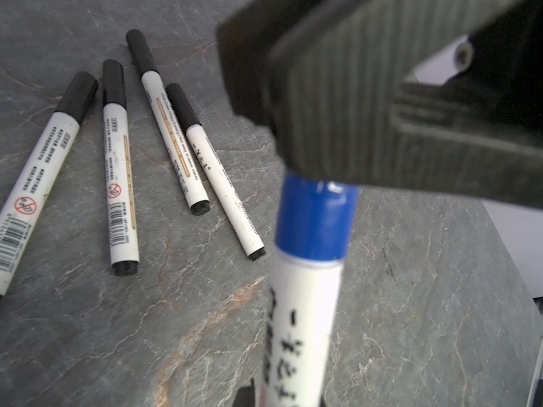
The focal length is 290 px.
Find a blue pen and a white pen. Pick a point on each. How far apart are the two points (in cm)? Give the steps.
Blue pen: pixel (317, 206), depth ~ 4.4 cm
White pen: pixel (190, 125), depth ~ 21.0 cm
Offset across the image ~ 10.0 cm
Depth offset = 21.0 - 4.4 = 16.6 cm
Straight-line distance = sqrt(offset across the image**2 + depth offset**2) = sqrt(10.0**2 + 16.6**2) = 19.4 cm
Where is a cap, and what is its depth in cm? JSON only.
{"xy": [78, 97], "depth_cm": 17.1}
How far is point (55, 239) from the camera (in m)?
0.154
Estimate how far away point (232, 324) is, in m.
0.192
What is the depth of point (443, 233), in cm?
39.8
